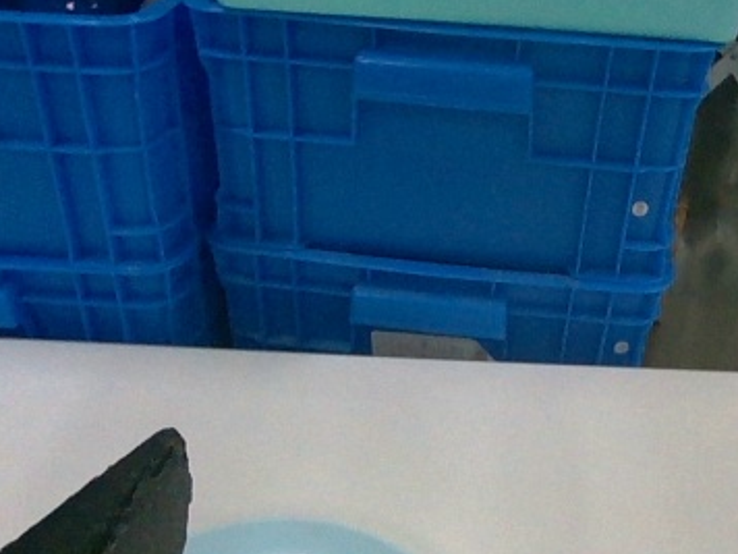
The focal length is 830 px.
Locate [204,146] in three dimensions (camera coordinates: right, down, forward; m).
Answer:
(-0.107, -0.086, 0.561)

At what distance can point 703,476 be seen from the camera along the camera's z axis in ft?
1.474

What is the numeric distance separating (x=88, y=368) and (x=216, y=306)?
4.12 inches

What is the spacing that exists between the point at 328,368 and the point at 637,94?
0.253 meters

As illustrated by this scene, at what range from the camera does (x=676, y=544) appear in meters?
0.410

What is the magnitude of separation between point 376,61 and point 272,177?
0.357 feet

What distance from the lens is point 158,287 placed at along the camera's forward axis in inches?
21.69

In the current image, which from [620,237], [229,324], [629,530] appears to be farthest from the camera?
[229,324]

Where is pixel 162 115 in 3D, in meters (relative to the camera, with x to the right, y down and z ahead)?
(-0.121, -0.096, 0.510)

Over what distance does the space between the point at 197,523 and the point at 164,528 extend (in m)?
0.350

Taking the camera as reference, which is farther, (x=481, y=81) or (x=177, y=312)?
(x=177, y=312)

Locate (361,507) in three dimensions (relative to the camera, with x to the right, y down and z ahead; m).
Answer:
(-0.003, 0.119, 0.433)

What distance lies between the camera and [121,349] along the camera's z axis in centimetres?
55.1

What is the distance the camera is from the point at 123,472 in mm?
91

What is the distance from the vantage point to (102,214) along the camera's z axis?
1.731 feet

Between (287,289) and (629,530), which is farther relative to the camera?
(287,289)

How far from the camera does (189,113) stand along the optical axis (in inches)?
21.06

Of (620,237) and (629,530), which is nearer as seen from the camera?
(629,530)

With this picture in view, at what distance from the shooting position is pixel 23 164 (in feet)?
1.691

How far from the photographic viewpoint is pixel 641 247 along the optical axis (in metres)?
0.520

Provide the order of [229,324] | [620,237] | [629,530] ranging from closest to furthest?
[629,530] < [620,237] < [229,324]

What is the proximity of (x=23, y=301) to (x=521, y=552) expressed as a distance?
0.358 metres

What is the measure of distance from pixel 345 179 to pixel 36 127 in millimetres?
180
